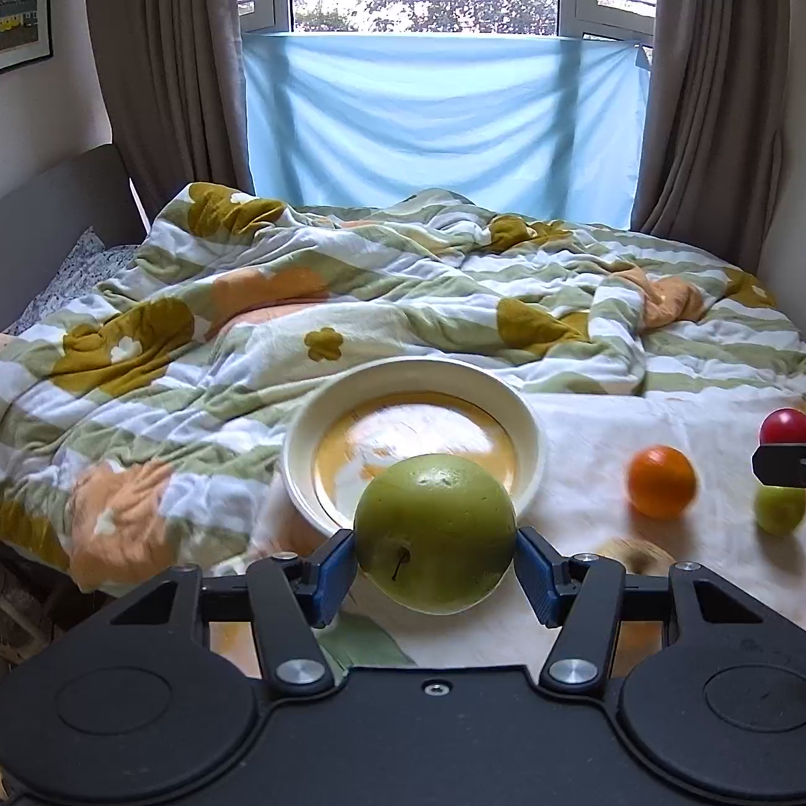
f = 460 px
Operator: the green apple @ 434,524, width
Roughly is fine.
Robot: about 5 centimetres
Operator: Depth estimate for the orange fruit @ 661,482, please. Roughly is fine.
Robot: about 30 centimetres
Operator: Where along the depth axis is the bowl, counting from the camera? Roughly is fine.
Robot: about 40 centimetres
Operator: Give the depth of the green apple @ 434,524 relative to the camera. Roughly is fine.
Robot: about 12 centimetres
